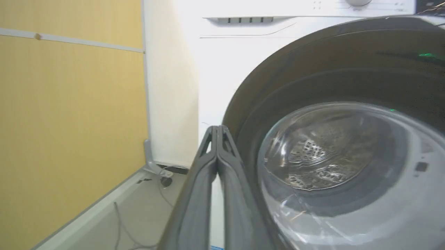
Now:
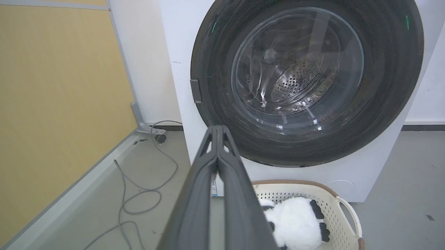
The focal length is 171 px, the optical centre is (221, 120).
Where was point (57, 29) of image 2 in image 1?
[91, 67]
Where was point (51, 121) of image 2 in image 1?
[61, 154]
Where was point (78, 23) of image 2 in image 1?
[112, 63]
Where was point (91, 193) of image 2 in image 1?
[81, 238]
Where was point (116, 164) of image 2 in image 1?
[115, 207]
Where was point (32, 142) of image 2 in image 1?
[35, 176]
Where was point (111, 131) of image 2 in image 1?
[118, 169]
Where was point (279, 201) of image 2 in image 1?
out of view
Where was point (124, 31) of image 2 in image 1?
[153, 73]
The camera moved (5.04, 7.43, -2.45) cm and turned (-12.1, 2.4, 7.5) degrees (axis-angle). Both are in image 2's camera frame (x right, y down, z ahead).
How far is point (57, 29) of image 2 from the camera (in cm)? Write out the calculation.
Same point in image 1: (91, 67)
Lens distortion: too large to triangulate
Depth by eye ≈ 61.9 cm
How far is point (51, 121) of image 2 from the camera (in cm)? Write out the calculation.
Same point in image 1: (61, 154)
Lens distortion: too large to triangulate
Depth by eye ≈ 63.3 cm
